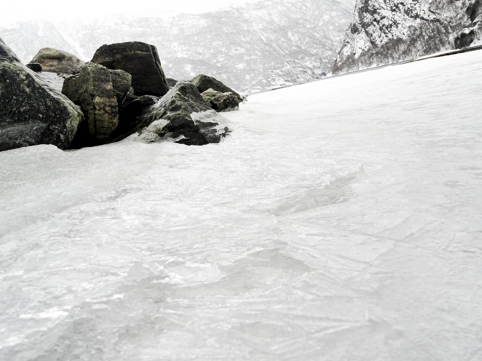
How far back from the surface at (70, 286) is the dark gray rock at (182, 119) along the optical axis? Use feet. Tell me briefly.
6.8 ft farther.

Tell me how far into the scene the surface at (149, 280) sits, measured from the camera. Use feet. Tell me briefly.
Looks like 4.3 ft.

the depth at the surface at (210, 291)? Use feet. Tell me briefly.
4.2 ft from the camera.

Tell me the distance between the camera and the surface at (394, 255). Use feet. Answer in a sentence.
Its depth is about 4.4 ft.

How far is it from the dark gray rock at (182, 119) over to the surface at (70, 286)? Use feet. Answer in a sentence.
The distance is about 7.6 ft.

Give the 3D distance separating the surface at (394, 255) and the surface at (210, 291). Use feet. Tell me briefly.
Estimated: 2.5 ft.

